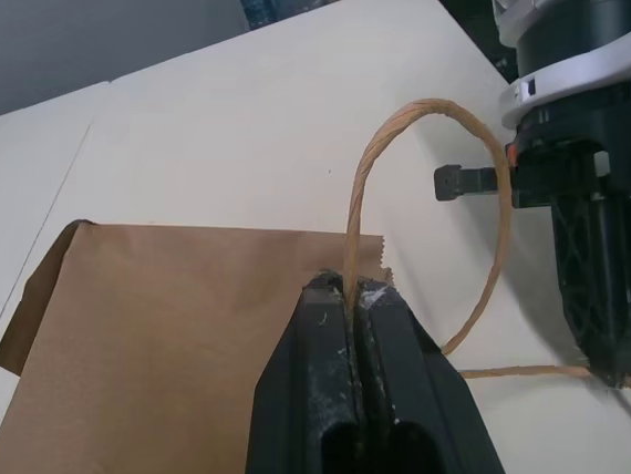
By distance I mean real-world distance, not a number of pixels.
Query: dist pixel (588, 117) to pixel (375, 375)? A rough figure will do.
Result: Roughly 126 millimeters.
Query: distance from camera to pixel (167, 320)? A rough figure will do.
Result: Roughly 126 millimeters.
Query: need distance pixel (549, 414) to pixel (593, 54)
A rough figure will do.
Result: Roughly 132 millimeters.
